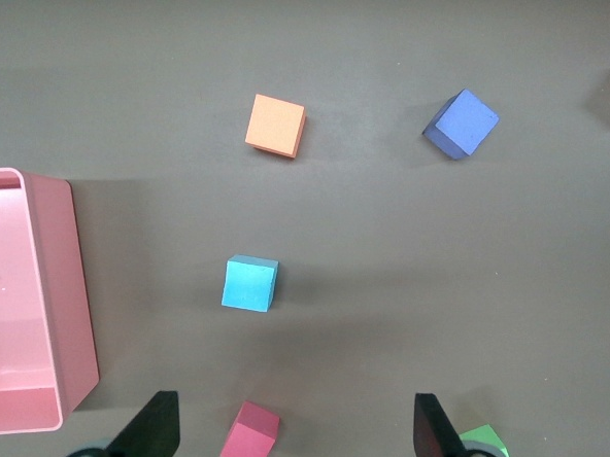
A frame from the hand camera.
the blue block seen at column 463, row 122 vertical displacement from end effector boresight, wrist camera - up 0.191 m
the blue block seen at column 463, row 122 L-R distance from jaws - right 0.181 m
